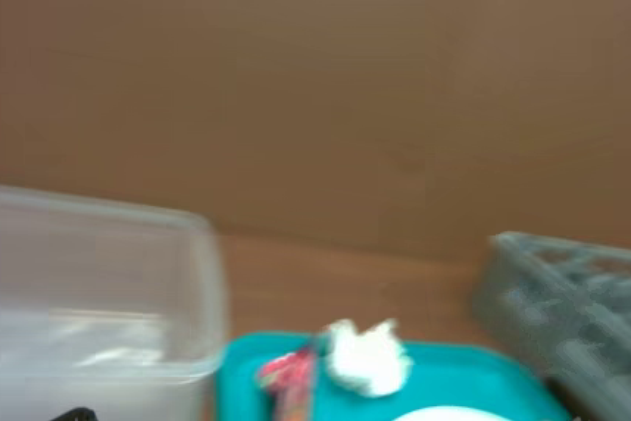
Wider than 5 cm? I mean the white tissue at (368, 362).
yep
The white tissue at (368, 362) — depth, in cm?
39.4 cm
